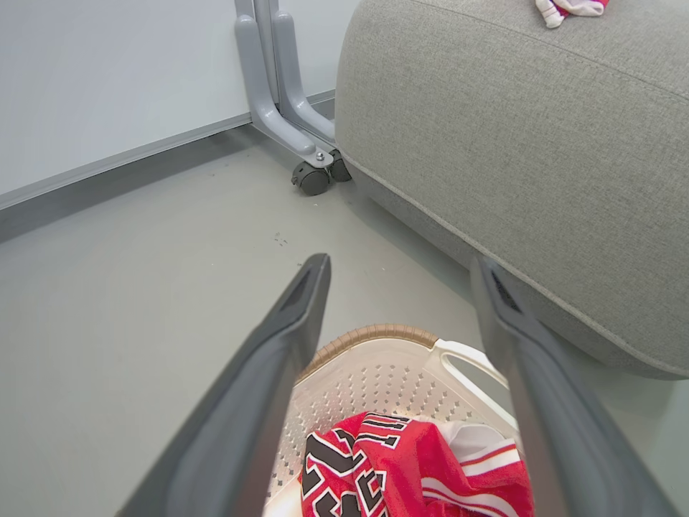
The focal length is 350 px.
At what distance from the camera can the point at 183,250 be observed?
1.782 feet

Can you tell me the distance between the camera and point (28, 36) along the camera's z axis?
1.383ft

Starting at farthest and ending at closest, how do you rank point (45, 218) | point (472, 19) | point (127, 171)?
1. point (127, 171)
2. point (45, 218)
3. point (472, 19)

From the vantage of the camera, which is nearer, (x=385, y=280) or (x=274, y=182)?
(x=385, y=280)

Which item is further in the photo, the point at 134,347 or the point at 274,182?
the point at 274,182

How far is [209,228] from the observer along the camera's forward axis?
0.572 m

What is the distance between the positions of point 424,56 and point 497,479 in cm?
39.0

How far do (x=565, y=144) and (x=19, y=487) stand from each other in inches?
22.97

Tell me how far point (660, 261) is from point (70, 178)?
72.1 cm

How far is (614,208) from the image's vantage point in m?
0.259

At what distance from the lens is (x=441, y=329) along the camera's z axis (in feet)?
1.494

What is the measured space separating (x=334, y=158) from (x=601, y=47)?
1.372 ft

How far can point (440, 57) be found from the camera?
13.04 inches

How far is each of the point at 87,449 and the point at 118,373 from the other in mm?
78

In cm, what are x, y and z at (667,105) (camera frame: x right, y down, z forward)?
(23.8, -11.4, 22.1)

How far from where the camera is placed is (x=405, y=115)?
1.265 feet

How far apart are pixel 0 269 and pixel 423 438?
0.594 metres

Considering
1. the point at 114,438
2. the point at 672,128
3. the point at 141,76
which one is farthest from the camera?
the point at 141,76

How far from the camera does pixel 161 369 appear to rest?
42.5cm

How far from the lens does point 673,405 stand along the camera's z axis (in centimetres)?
38.0

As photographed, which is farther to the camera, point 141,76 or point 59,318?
point 141,76

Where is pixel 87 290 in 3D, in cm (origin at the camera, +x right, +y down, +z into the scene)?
(-33.3, 4.1, 49.5)

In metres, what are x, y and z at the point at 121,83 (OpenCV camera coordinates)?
(-0.310, -0.245, 0.513)
